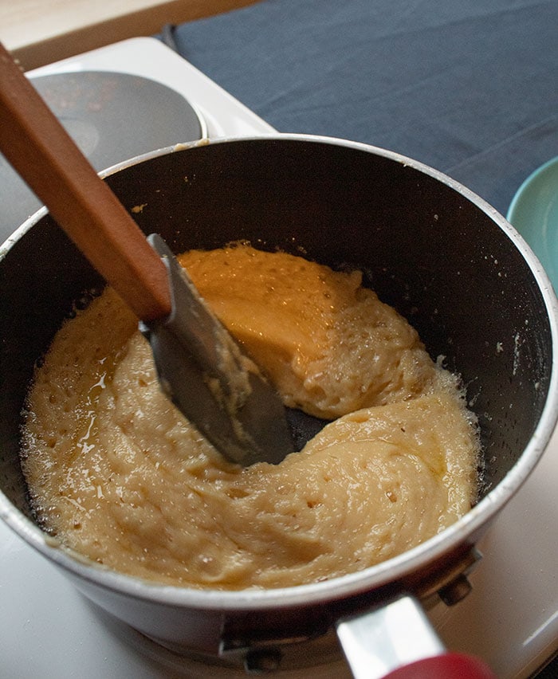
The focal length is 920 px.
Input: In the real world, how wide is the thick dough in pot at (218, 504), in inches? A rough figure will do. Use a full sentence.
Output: The span of the thick dough in pot at (218, 504) from edge to edge is 6 in.
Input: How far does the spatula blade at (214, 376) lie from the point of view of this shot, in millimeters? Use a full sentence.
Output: The camera sees the spatula blade at (214, 376) at a depth of 294 mm.
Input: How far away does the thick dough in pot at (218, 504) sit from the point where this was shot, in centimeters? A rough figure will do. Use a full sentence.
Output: The thick dough in pot at (218, 504) lies at roughly 30 cm from the camera.
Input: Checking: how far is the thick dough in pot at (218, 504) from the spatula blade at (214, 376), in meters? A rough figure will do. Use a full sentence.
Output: The straight-line distance between the thick dough in pot at (218, 504) and the spatula blade at (214, 376) is 0.04 m.
